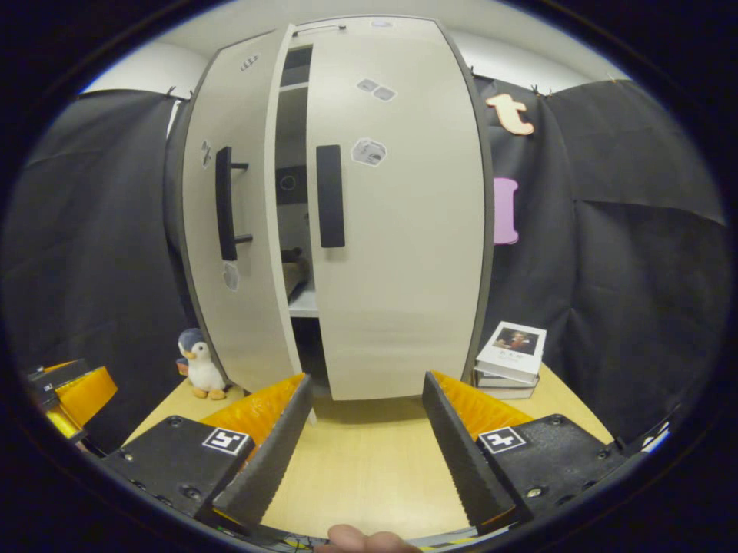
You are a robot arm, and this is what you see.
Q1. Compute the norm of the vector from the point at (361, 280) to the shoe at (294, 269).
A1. 15.7 cm

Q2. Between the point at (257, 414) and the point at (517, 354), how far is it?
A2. 63.5 cm

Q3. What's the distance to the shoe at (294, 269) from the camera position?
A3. 43.9 cm

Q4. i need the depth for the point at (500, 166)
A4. 73.4 cm

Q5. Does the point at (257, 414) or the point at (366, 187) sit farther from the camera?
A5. the point at (366, 187)

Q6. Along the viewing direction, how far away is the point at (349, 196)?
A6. 31.0 cm

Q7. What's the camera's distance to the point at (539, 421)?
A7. 6.3 cm

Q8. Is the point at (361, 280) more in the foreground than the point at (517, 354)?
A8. yep

